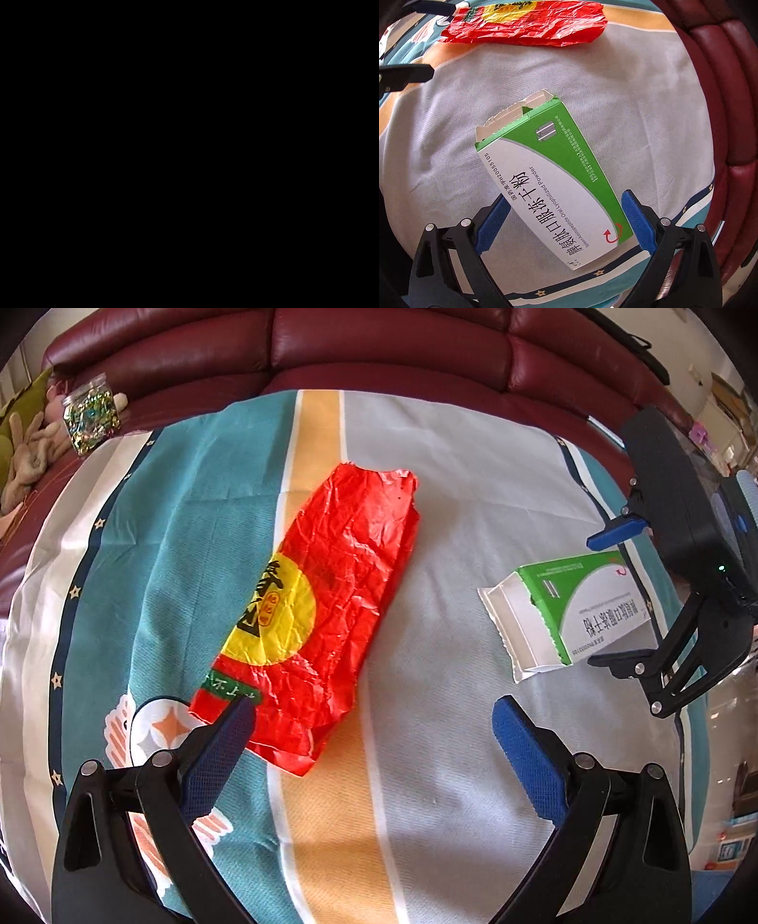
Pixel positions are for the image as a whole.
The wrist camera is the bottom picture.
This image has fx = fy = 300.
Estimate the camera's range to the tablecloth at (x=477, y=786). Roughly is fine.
roughly 14 centimetres
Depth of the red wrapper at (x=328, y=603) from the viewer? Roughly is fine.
roughly 17 centimetres
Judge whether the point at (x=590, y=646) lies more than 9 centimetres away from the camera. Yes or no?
yes
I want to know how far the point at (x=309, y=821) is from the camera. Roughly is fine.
roughly 12 centimetres
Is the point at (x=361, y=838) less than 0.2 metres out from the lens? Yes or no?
yes
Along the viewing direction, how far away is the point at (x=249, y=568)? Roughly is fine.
roughly 19 centimetres
